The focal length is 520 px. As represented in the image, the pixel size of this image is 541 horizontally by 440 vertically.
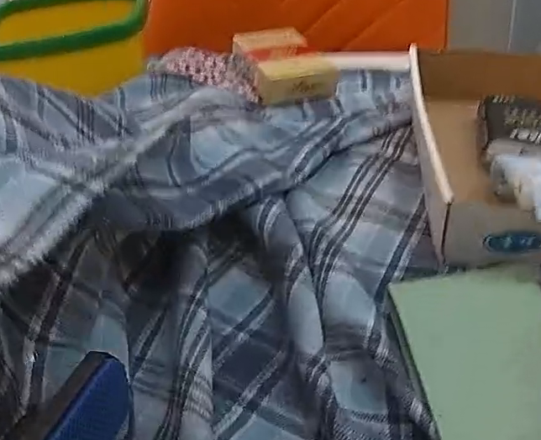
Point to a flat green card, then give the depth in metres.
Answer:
(479, 364), 0.185 metres

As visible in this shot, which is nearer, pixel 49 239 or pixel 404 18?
pixel 49 239

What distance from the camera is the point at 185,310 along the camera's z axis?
20.9 cm

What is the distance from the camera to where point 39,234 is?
114 mm

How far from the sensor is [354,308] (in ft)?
0.683

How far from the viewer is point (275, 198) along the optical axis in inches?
10.32

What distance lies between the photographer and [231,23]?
1.842ft

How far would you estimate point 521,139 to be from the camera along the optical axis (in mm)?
279

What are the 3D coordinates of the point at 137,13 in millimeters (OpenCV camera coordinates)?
(-97, -145, 338)

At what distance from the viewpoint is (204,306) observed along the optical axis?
0.211m

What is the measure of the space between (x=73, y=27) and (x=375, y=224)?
0.297 metres

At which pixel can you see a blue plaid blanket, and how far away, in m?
(17, 222), 0.114 m

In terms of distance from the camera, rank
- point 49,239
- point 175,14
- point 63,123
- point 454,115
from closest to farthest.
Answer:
point 49,239 → point 63,123 → point 454,115 → point 175,14

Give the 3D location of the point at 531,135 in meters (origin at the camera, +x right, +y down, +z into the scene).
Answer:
(0.158, -0.052, 0.283)

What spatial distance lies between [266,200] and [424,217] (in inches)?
3.44

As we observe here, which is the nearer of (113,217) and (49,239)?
(49,239)

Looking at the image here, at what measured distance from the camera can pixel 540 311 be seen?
20.0 cm

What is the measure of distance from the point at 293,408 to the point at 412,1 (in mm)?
413

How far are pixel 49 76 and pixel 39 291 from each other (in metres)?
0.202
